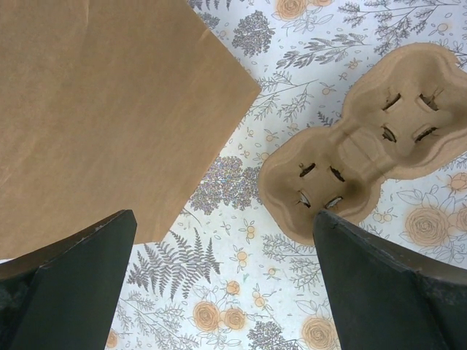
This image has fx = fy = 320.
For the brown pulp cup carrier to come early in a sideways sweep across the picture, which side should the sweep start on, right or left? right
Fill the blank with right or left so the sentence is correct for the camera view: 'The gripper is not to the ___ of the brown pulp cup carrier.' right
